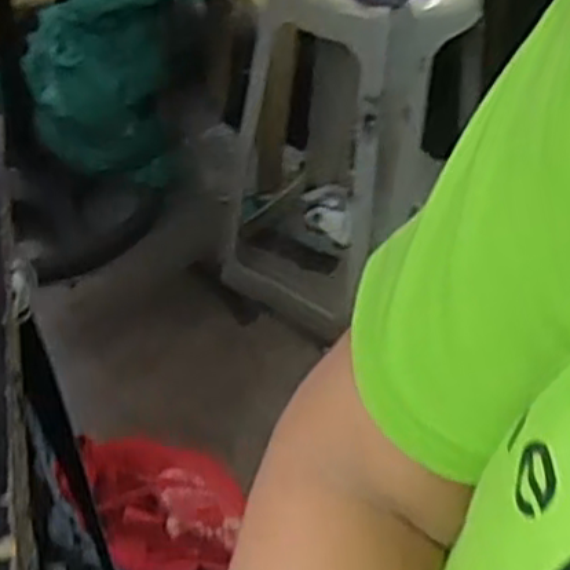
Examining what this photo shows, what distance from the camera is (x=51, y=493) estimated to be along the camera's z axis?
84.7 centimetres

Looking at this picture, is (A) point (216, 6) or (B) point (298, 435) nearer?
(B) point (298, 435)

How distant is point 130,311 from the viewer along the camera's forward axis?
1480 millimetres

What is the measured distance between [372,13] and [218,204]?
0.641 metres

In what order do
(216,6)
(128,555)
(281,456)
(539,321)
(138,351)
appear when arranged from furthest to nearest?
(216,6), (138,351), (128,555), (281,456), (539,321)

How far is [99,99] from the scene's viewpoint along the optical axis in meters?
1.547

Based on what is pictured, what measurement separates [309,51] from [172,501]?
714 mm

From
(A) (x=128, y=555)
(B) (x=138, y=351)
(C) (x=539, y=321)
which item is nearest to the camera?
(C) (x=539, y=321)

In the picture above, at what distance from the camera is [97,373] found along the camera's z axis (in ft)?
4.450

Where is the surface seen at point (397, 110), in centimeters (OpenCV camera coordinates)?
(14.6, -22.6, 119.5)

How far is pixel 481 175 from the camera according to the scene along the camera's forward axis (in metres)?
0.264

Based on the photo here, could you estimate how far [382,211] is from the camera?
4.296 feet

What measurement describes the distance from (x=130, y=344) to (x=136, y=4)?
518mm

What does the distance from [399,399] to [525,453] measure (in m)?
0.052

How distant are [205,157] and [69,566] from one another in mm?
1132

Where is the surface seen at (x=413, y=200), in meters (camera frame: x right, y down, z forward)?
(0.187, -0.123, 1.333)

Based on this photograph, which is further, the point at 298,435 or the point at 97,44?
the point at 97,44

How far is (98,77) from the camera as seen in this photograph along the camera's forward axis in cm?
152.7

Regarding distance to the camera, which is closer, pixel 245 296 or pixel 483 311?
pixel 483 311

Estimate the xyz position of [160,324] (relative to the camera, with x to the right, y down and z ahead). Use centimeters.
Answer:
(-19.9, 6.3, 146.3)

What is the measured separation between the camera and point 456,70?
3.958 ft

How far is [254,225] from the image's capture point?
1.608m

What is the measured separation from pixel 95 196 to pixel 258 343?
0.443 meters
